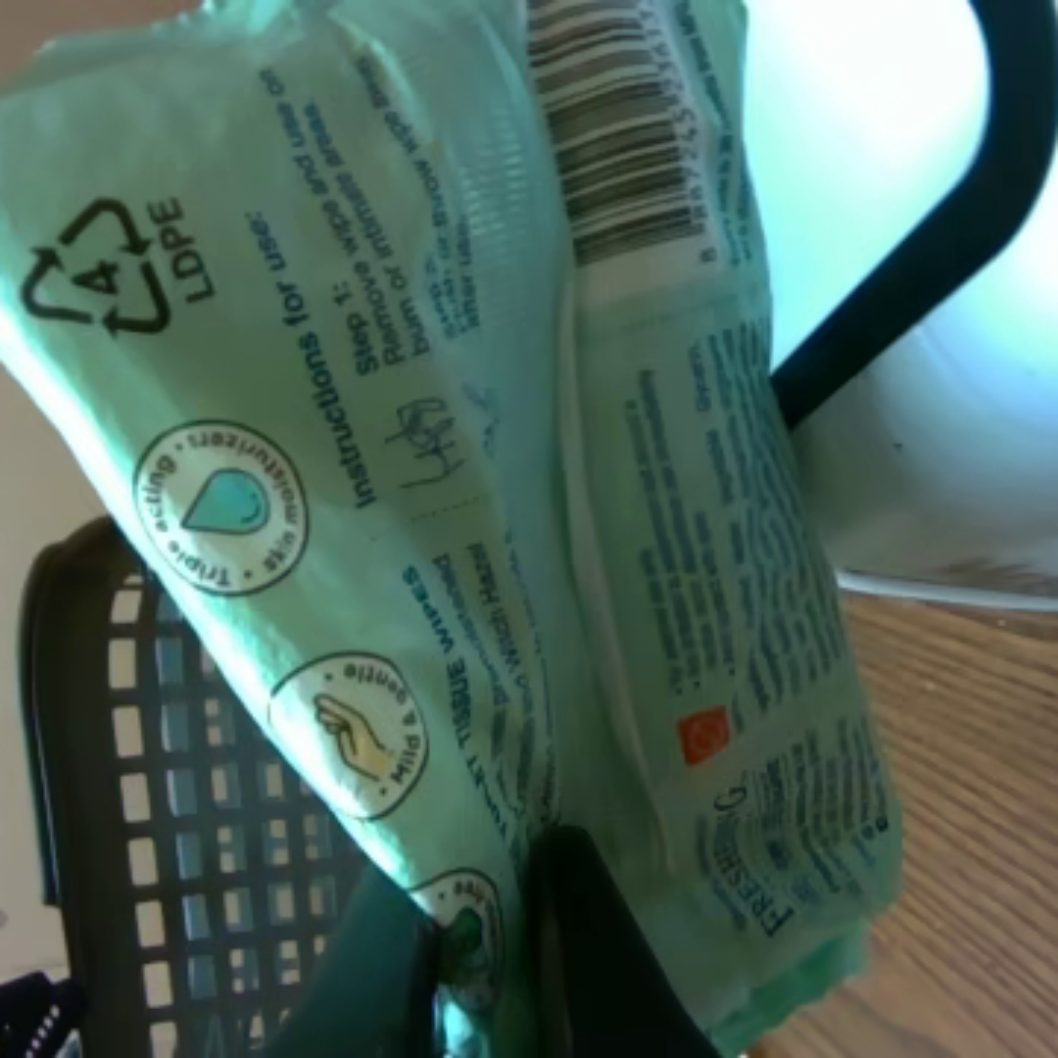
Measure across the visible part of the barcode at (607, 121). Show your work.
Actual size ≈ 1.3 cm
Edges: (550, 135), (679, 104)
Size in the image = √((679 − 550)² + (135 − 104)²) = 133 px
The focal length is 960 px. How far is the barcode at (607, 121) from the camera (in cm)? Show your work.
Distance from the camera = focal length × actual size / size in the image = 960 × 1.3 / 133 = 9.4 cm
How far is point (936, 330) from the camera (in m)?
0.081
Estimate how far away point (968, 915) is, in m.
0.173
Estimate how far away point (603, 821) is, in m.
0.096
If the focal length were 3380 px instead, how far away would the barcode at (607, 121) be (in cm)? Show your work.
Distance from the camera = focal length × actual size / size in the image = 3380 × 1.3 / 133 = 33.0 cm
